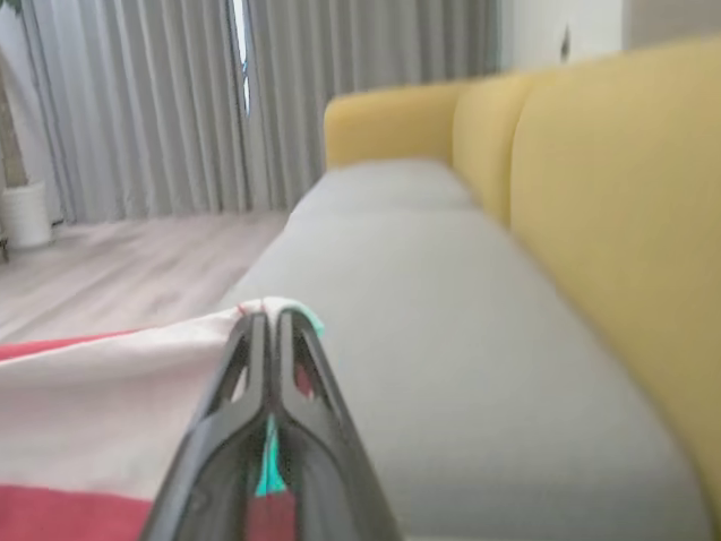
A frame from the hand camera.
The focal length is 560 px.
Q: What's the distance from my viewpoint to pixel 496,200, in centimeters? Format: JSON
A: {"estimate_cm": 158.7}
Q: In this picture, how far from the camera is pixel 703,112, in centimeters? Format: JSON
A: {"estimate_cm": 59.0}
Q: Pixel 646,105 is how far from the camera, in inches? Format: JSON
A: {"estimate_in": 28.3}
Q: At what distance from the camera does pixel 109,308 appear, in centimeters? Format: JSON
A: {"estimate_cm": 196.3}
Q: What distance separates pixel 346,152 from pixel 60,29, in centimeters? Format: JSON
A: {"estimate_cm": 224.4}
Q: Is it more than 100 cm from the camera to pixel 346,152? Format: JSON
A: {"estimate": true}
